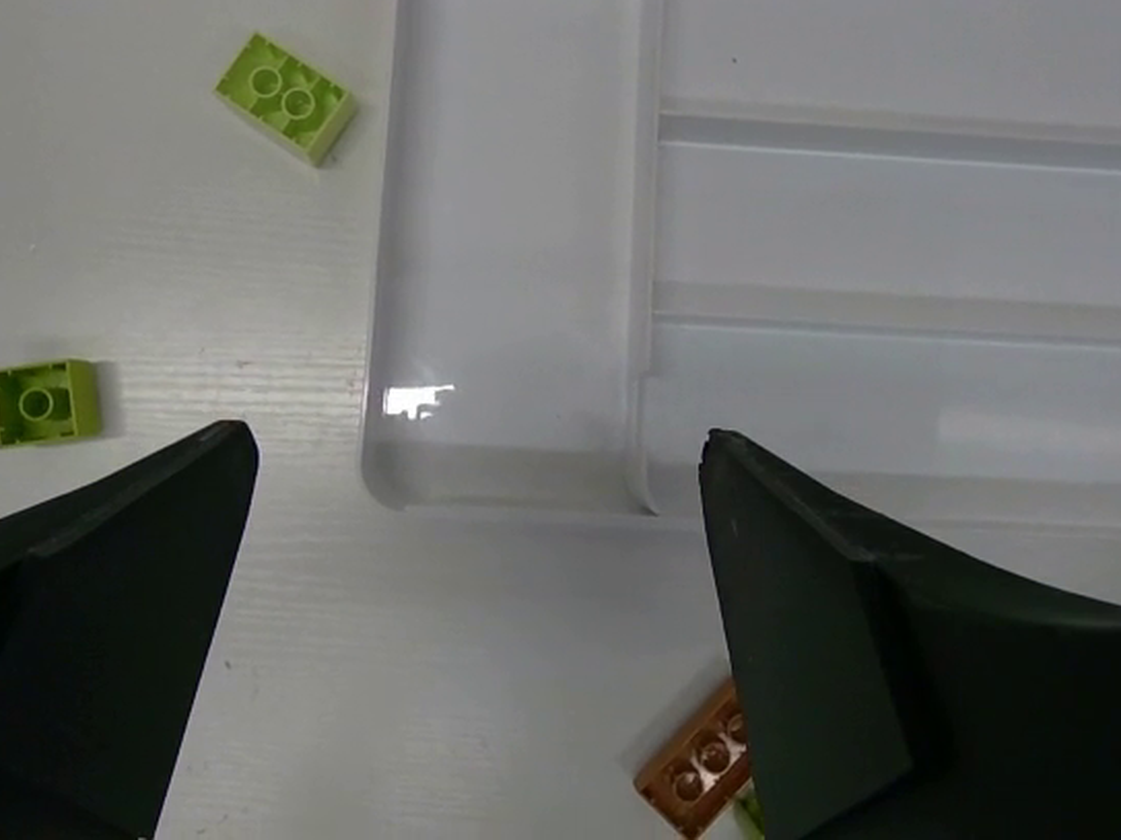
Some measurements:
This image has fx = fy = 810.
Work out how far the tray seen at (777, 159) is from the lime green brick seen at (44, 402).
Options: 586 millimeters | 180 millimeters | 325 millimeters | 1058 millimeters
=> 325 millimeters
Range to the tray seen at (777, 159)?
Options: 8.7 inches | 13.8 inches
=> 13.8 inches
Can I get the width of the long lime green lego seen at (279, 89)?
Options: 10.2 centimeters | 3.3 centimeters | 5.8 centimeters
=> 3.3 centimeters
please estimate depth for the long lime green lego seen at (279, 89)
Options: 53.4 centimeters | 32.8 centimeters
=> 32.8 centimeters
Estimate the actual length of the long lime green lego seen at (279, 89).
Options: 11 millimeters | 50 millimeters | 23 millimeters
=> 50 millimeters
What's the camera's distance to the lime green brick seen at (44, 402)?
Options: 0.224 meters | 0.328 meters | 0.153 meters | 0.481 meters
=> 0.328 meters
